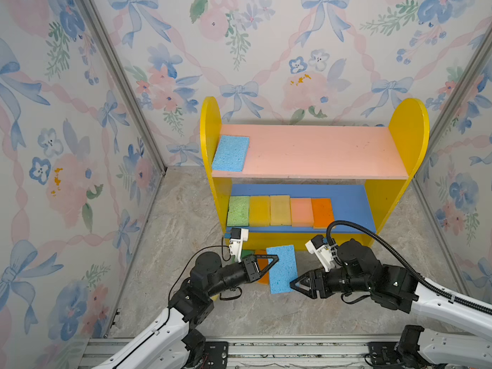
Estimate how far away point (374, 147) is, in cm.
72.1
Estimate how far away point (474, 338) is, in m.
0.552
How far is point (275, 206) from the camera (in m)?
0.894
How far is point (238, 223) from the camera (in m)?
0.852
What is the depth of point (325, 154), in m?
0.698
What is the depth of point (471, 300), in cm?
47.6
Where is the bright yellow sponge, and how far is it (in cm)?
(260, 214), 87.3 cm
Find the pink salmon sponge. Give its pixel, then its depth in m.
(302, 216), 0.859 m
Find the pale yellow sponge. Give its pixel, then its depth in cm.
(280, 205), 89.2 cm
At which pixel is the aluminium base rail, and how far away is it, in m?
(352, 365), 0.744 m
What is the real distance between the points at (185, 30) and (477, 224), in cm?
114.4
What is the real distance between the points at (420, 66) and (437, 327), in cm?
85.8
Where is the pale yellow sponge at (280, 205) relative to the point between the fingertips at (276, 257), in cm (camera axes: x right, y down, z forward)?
1.5, -13.6, 16.9
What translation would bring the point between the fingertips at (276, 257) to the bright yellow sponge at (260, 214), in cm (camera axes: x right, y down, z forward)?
-5.2, -10.7, 14.9
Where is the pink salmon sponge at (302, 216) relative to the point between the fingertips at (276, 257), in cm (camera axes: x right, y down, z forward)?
8.5, -10.2, 13.5
